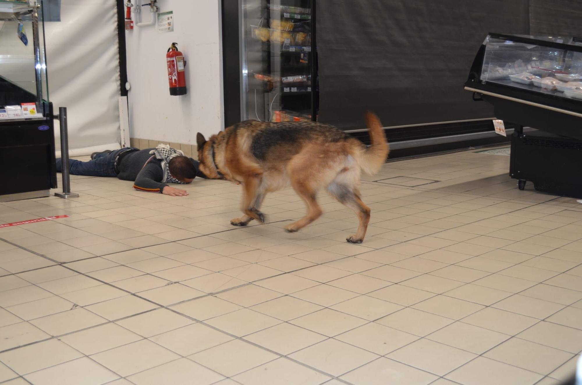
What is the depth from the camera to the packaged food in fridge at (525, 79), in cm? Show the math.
Opposite edges: (509, 75), (537, 77)
Real size across the view ≈ 34.8 cm
Size in the image = √((537 - 509)² + (77 - 75)²) = 28 px
Focal length ≈ 560 px
Distance = focal length × real size / size in the image = 560 × 34.8 / 28 = 696.0 cm
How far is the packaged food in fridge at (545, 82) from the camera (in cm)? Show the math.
Opposite edges: (532, 80), (562, 83)
Real size across the view ≈ 35.7 cm
Size in the image = √((562 - 532)² + (83 - 80)²) = 30 px
Distance = focal length × real size / size in the image = 560 × 35.7 / 30 = 666.4 cm
